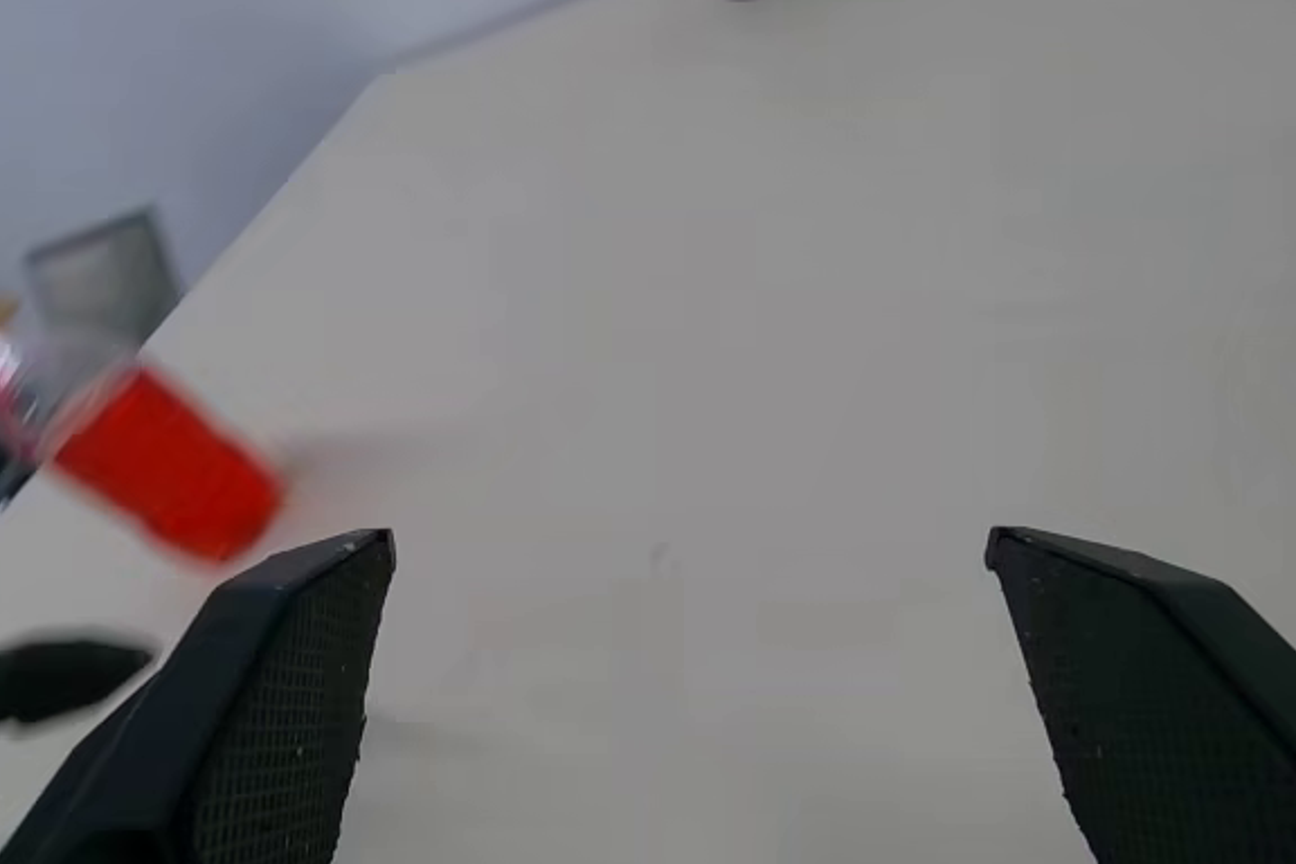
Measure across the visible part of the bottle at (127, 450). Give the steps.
Real span ≈ 6.0 cm
Edges: (100, 498), (168, 381)
Span in pixels = √((168 − 100)² + (498 − 381)²) = 135 px
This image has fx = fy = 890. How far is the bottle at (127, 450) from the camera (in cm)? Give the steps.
Depth = focal length × real span / span in pixels = 890 × 6.0 / 135 = 39.6 cm
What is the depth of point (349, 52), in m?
0.850
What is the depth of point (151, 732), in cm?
6.0
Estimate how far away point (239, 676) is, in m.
0.065
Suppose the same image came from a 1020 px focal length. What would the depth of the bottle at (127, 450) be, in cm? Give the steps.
Depth = focal length × real span / span in pixels = 1020 × 6.0 / 135 = 45.3 cm
